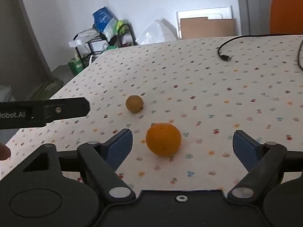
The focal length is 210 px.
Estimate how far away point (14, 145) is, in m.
0.280
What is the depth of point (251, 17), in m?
1.498
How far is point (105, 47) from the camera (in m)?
1.799
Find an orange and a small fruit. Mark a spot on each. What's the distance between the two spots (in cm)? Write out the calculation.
Orange: pixel (163, 139), depth ≈ 21.2 cm
Small fruit: pixel (134, 104), depth ≈ 30.0 cm
Offset across the image ≈ 5.7 cm
Depth offset = 30.0 - 21.2 = 8.8 cm
Straight-line distance = √(offset across the image² + depth offset²) = √(5.7² + 8.8²) = 10.5 cm
